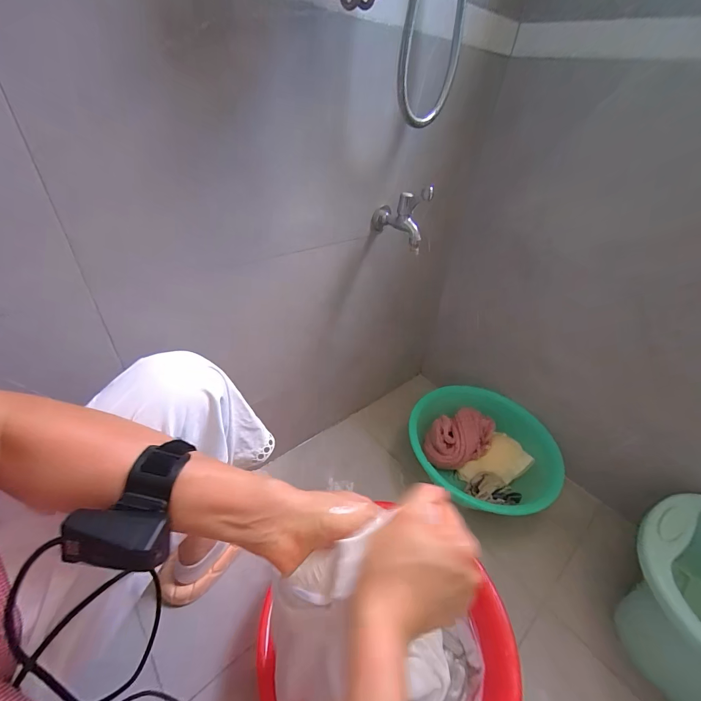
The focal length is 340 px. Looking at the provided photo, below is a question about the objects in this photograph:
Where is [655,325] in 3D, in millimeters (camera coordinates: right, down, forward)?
(687, -56, 761)

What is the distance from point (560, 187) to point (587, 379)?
49.0cm

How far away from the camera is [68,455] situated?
25.4cm

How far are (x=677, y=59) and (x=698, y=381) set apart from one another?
62.6 cm

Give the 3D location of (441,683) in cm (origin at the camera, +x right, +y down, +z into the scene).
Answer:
(13.6, 50.0, 50.7)

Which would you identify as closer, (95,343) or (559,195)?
(95,343)

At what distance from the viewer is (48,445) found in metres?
0.251

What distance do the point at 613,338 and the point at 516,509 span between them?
47.5 centimetres

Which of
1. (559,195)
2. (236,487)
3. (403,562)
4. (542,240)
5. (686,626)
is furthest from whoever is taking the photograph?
(542,240)

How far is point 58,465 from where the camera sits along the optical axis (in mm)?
252

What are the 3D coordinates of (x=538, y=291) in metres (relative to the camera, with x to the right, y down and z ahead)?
(0.461, -0.144, 0.827)

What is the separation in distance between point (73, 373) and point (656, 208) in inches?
38.93

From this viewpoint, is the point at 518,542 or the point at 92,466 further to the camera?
the point at 518,542

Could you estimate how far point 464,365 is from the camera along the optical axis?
3.298 feet

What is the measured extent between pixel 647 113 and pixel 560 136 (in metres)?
0.123

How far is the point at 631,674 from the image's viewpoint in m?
0.577

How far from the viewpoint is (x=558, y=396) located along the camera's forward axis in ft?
3.029

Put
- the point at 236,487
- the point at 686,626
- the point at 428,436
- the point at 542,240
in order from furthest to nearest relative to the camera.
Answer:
the point at 428,436 > the point at 542,240 > the point at 686,626 > the point at 236,487

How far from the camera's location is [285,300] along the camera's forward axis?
23.56 inches

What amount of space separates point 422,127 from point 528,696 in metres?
0.960

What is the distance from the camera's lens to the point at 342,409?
37.00 inches

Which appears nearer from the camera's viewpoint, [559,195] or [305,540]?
[305,540]

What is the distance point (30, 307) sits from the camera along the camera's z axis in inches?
14.37
